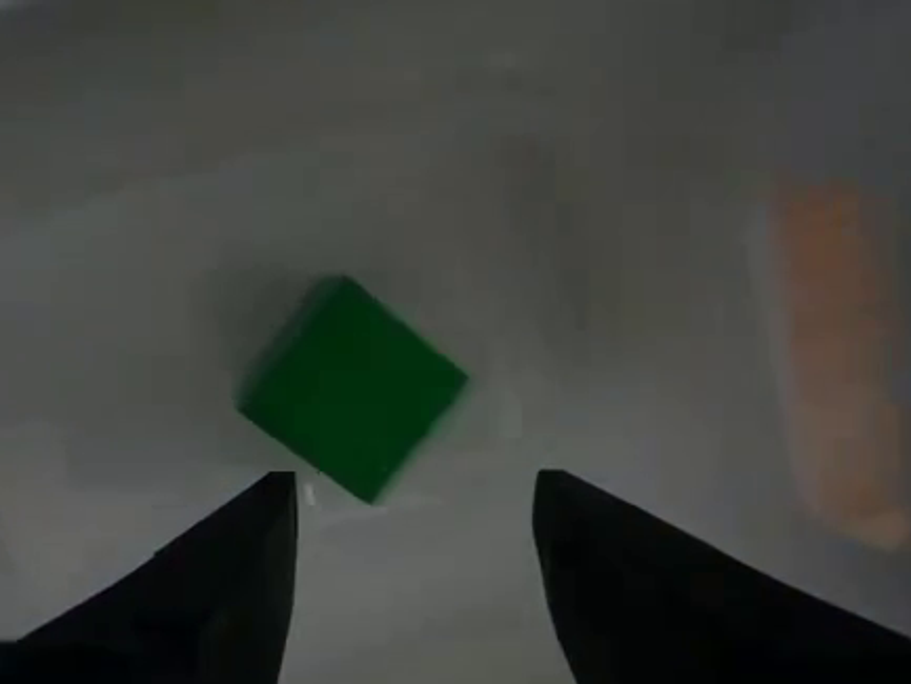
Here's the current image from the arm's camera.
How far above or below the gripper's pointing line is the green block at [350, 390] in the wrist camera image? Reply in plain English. According to the wrist camera, the green block at [350, 390] sits relative to the claw's center line at 1.3 centimeters up.
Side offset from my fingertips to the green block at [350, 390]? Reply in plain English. In the left-right direction, the green block at [350, 390] is displaced from the claw by 1.2 centimeters to the left.
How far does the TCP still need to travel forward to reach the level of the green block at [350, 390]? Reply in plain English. Counting only the direction the gripper points, the green block at [350, 390] is ahead of the jaw tips by 1.7 centimeters.
